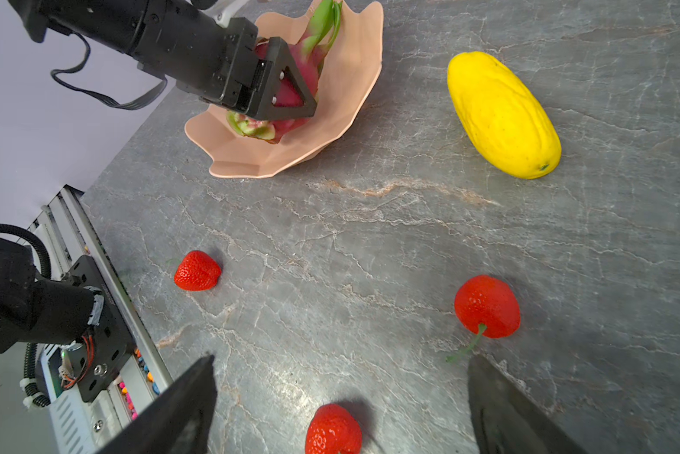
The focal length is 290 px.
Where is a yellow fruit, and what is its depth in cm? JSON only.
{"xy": [505, 120], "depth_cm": 21.9}
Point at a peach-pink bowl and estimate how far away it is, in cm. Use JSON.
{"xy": [242, 156], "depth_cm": 34.6}
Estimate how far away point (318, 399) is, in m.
0.235
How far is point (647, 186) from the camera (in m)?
0.209
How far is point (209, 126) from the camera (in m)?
0.361
